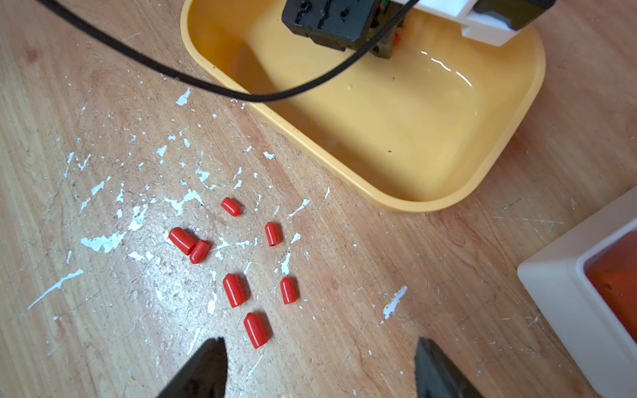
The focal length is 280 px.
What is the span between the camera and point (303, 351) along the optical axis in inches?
8.46

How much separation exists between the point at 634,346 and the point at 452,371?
138mm

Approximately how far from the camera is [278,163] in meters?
0.251

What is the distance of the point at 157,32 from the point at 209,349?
321 millimetres

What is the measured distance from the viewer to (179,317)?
8.97 inches

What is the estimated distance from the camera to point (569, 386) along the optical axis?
19.5 centimetres

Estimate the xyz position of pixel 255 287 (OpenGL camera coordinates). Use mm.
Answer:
(-50, -66, -228)

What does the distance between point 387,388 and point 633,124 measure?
11.56 inches

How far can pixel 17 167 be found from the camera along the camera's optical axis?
271 mm

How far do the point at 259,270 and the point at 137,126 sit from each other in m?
0.176

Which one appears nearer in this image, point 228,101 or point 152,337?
point 152,337

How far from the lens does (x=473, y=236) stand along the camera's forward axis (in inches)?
8.81

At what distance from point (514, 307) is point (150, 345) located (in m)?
0.282

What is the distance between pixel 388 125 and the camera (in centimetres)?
25.0

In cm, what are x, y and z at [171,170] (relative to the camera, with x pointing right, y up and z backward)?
(-13.2, 2.4, -25.8)

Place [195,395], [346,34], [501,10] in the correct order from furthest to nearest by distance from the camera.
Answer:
[346,34], [501,10], [195,395]

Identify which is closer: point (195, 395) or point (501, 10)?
point (195, 395)

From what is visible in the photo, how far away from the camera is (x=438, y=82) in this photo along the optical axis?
25.5cm

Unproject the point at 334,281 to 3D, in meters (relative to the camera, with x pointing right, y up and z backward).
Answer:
(0.013, -0.062, -0.225)

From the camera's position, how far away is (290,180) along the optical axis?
0.810 ft

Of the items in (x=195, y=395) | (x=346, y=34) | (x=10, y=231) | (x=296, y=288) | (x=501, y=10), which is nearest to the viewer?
(x=195, y=395)

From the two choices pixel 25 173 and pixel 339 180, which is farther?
pixel 25 173

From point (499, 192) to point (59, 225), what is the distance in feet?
1.249
